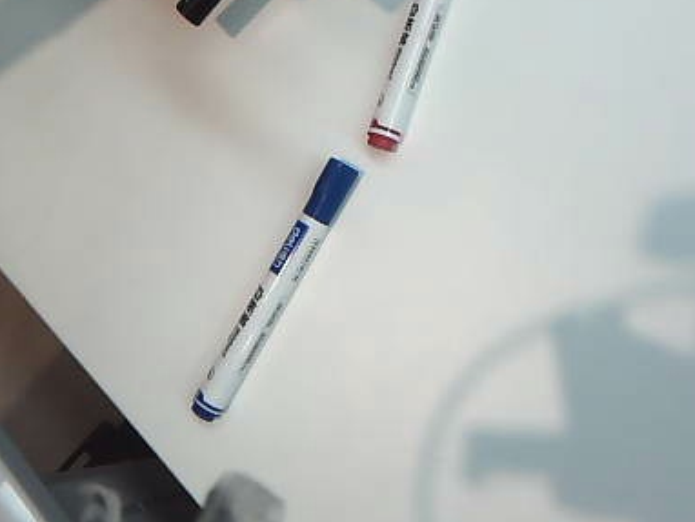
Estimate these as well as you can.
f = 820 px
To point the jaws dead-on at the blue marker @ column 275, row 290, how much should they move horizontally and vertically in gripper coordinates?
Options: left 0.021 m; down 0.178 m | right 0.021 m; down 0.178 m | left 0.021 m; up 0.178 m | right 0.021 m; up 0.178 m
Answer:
right 0.021 m; down 0.178 m
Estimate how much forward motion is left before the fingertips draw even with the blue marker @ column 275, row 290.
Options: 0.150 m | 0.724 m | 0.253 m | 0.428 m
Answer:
0.253 m
